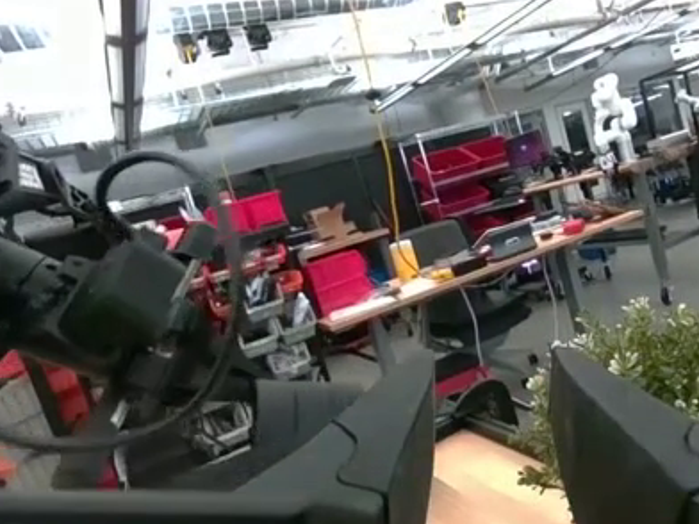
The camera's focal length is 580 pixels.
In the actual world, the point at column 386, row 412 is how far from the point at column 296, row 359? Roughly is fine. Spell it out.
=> two hundred twenty-seven centimetres
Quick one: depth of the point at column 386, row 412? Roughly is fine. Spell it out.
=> eight centimetres
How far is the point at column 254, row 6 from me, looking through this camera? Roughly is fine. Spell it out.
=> four hundred six centimetres
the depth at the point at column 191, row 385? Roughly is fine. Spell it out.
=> thirty-seven centimetres
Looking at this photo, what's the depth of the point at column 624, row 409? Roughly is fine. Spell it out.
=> seven centimetres
